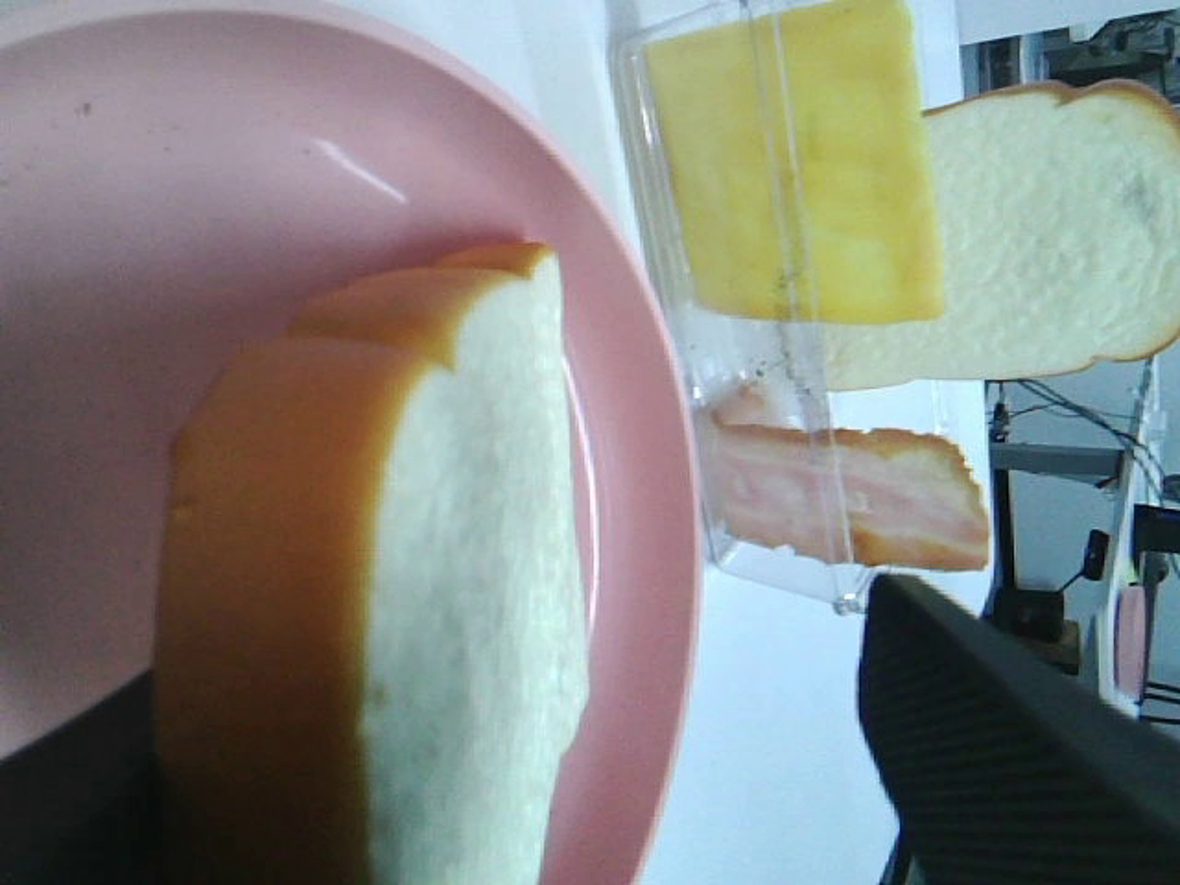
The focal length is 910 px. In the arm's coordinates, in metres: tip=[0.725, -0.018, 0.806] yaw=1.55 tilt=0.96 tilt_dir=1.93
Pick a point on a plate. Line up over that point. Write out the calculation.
Plate: pixel (214, 161)
Where the gripper would land: (259, 561)
Gap right in the image ≈ -0.010 m
Gap up in the image ≈ 0.068 m
Image right, in the arm's axes = (cos(yaw), sin(yaw)) = (cos(1.55), sin(1.55)) = (0.021, 1.000)
Image up, in the arm's axes = (-sin(yaw), cos(yaw)) = (-1.000, 0.021)
Move = gap right · image right + gap up · image up = -0.010 · (0.021, 1.000) + 0.068 · (-1.000, 0.021) = (-0.068, -0.009) m
Target = tip + move = (0.725, -0.018) + (-0.068, -0.009) = (0.657, -0.027) m
Length of the move = √((-0.068)² + (-0.009)²) = 0.069 m
Lined up before the move (within 0.02 m)? 0.069 ≥ 0.02, so no
